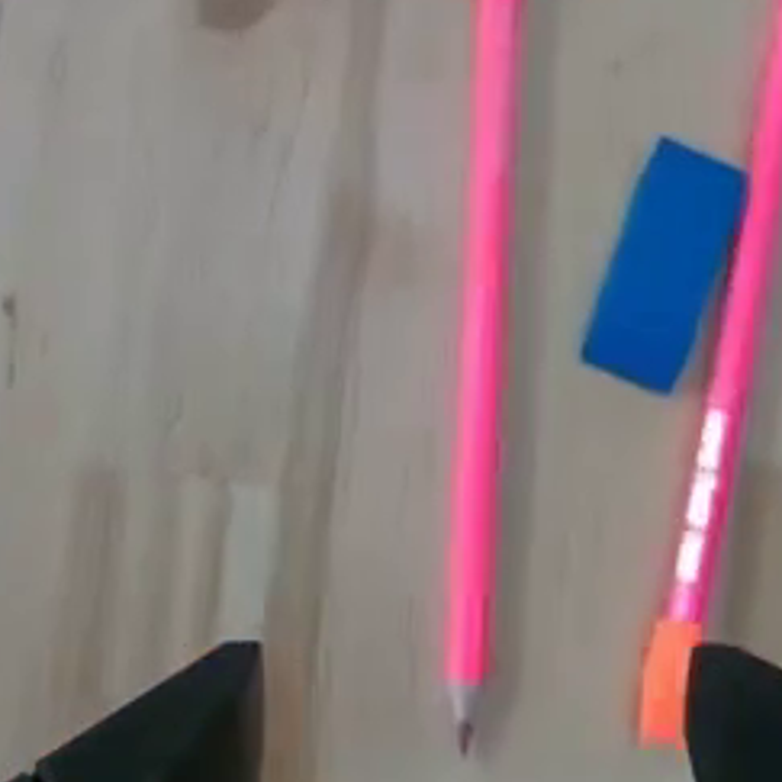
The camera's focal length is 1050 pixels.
**Question:** Panning which way, right or left, would bring the blue eraser through the centre of the view before it exits?
A: right B: left
**Answer:** A

**Question:** Would the NumPy slice img[:, :img.shape[1] // 2] include the blue eraser?
A: no B: yes
**Answer:** A

